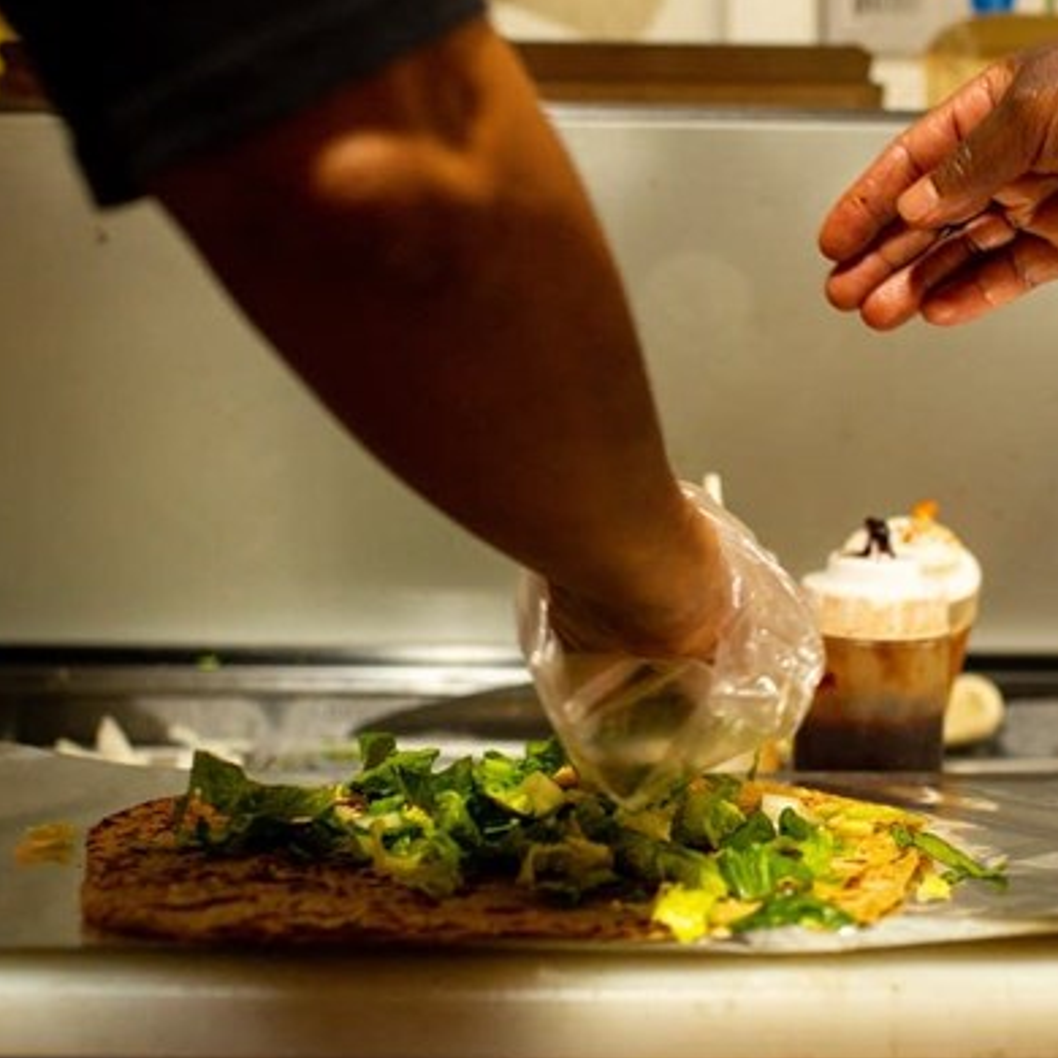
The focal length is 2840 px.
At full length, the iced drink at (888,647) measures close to 108 mm.
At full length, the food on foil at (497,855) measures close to 305 mm.
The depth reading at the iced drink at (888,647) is 1153 mm.
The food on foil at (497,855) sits 965 mm from the camera.
